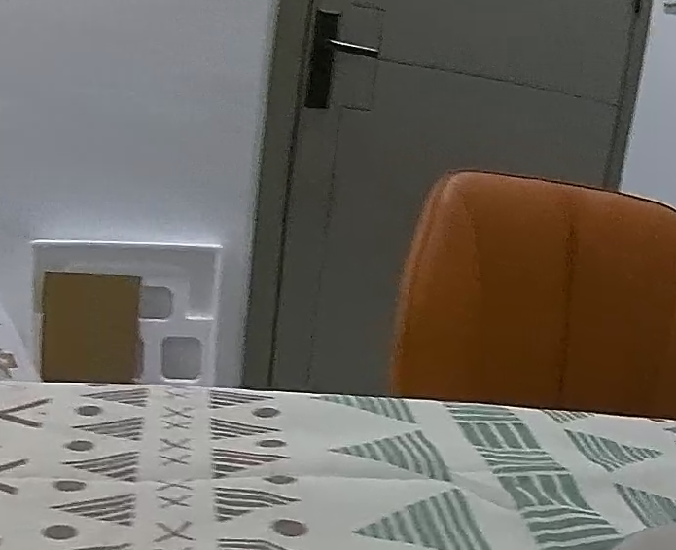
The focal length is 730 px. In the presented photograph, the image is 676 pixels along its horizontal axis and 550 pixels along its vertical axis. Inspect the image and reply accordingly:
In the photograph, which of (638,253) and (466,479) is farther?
(638,253)

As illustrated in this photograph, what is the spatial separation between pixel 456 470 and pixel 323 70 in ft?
4.398

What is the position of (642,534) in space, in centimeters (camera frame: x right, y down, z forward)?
(15.8, 13.0, 33.3)

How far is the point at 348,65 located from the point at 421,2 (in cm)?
22.9

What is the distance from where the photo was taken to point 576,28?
165.8cm

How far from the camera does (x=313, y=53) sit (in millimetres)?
1623

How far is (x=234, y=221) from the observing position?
67.13 inches

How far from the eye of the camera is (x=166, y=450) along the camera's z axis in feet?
1.445

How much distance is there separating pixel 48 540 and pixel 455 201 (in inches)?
22.32

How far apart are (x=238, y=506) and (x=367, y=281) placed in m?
1.398

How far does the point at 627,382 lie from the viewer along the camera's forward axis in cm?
83.3

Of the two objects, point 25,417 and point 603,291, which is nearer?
point 25,417

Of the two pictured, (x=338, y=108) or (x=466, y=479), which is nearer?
(x=466, y=479)

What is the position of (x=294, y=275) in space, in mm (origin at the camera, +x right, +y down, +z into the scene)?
(-105, -1, 1750)

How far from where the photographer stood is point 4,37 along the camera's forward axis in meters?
1.529

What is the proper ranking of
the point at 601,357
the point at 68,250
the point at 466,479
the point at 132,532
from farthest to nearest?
1. the point at 68,250
2. the point at 601,357
3. the point at 466,479
4. the point at 132,532

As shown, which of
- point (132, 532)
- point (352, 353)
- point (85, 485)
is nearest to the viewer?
point (132, 532)

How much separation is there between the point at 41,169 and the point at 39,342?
41.3 cm

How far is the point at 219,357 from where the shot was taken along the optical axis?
1.767m

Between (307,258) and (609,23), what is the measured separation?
0.961m

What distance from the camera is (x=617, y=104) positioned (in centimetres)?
171.7

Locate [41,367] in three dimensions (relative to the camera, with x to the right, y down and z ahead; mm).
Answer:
(-723, 200, 1651)

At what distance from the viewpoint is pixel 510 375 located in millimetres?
785
